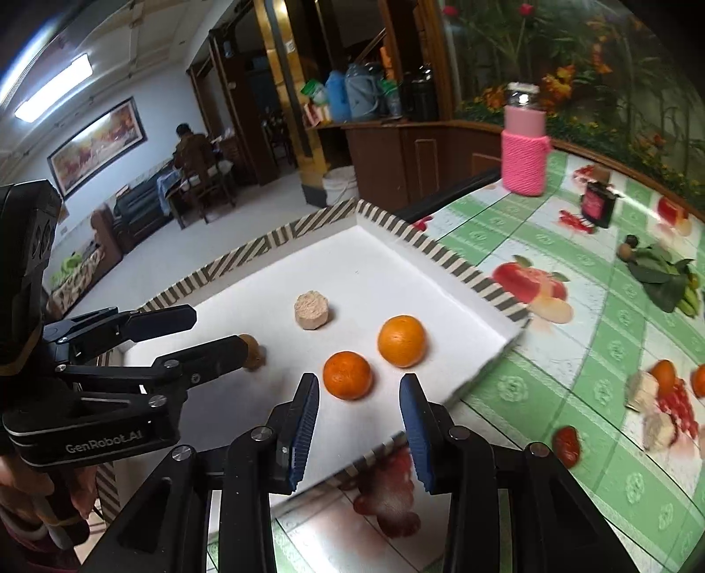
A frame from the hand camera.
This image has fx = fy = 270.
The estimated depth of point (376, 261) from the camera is 0.261 meters.
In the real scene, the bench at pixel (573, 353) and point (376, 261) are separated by 0.199 meters, point to point.
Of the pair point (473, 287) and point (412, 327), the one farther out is point (473, 287).
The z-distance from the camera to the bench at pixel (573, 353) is 0.162 meters.
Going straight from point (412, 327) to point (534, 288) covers 0.144 meters.
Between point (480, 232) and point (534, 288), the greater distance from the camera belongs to point (480, 232).
